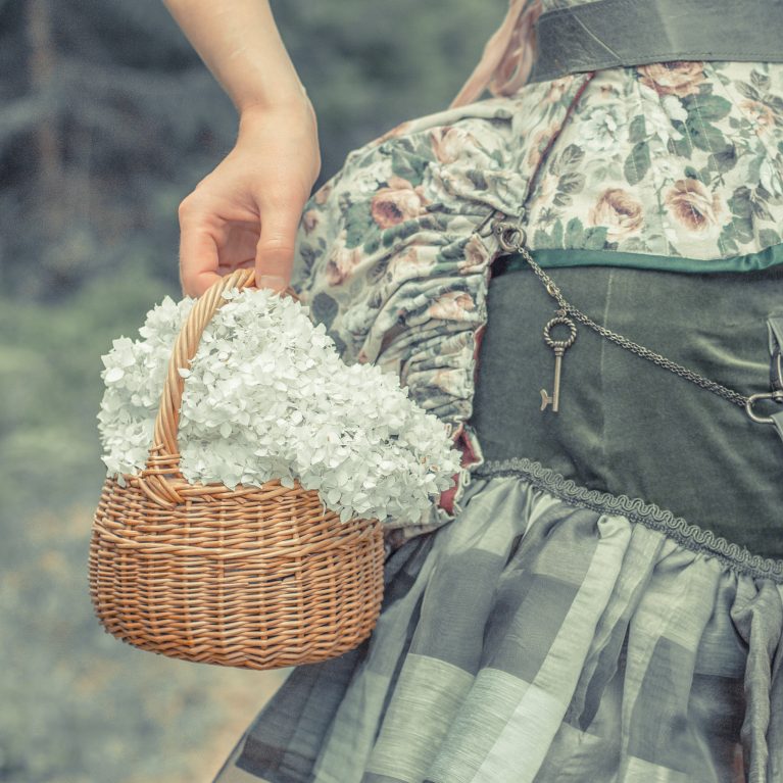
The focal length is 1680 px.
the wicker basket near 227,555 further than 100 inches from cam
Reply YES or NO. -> NO
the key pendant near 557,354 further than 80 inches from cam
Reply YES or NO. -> NO
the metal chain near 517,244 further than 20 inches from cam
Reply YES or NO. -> YES
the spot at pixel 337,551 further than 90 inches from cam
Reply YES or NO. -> NO
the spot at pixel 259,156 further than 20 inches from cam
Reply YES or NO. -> YES
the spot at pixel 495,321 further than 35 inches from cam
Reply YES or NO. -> YES
